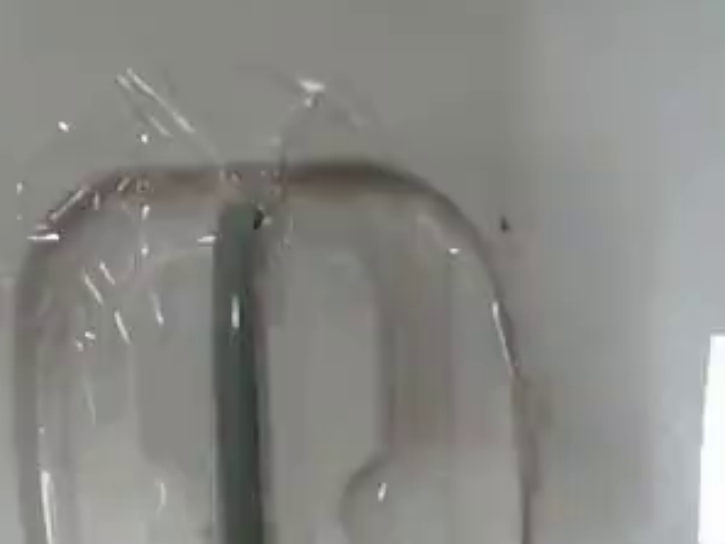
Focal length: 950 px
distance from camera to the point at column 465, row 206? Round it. 20 centimeters
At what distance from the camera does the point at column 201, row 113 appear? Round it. 21 centimeters
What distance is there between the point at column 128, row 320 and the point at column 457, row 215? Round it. 8 centimeters
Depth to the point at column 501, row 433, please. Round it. 20 centimeters
